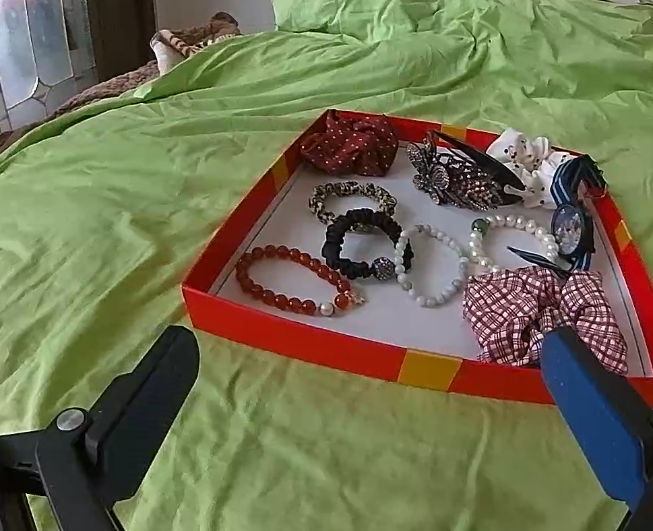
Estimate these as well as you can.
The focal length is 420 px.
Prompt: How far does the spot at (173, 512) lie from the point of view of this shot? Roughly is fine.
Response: 14 cm

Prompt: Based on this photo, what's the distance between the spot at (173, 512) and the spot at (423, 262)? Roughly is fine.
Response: 20 cm

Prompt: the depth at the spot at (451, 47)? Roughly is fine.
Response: 53 cm

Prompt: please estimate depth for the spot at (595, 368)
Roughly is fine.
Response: 8 cm

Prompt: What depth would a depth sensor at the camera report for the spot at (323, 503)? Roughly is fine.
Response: 15 cm

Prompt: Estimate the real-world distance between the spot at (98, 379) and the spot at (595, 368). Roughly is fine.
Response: 21 cm

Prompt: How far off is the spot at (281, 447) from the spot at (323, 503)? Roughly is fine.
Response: 3 cm

